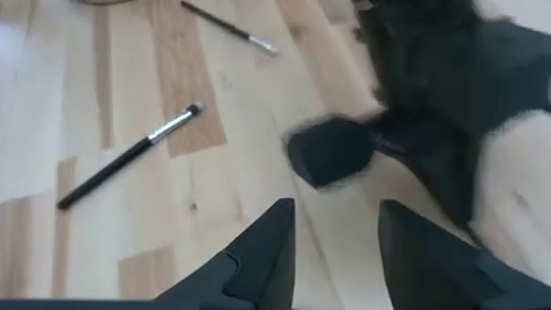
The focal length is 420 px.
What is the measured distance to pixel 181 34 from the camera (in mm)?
429

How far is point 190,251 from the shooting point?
0.945 feet

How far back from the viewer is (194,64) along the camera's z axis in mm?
401

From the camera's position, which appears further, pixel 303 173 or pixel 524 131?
pixel 524 131

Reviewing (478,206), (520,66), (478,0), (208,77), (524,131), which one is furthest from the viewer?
(478,0)

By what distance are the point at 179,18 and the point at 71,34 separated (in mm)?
114

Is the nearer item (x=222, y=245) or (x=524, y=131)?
(x=222, y=245)

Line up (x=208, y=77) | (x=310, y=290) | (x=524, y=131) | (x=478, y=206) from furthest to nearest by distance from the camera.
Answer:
(x=208, y=77) > (x=524, y=131) > (x=478, y=206) > (x=310, y=290)

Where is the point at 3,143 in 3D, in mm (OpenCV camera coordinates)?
(-229, -10, 361)

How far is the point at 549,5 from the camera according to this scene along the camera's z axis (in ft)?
1.344

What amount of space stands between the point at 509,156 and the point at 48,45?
447mm

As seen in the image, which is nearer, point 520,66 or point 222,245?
point 520,66

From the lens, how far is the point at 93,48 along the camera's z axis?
428 mm

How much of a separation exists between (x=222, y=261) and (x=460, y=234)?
24.7 centimetres

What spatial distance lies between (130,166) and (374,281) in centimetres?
20.3

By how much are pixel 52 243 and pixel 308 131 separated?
0.660ft

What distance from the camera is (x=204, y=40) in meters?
0.421

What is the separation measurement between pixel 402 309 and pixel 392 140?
0.527ft

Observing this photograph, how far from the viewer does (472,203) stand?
10.44 inches

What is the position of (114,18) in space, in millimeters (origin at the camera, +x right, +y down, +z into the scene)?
(-174, -148, 455)

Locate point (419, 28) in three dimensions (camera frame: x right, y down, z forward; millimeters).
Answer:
(76, -67, 214)

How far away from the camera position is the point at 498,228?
0.906 feet

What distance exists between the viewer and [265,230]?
0.086m
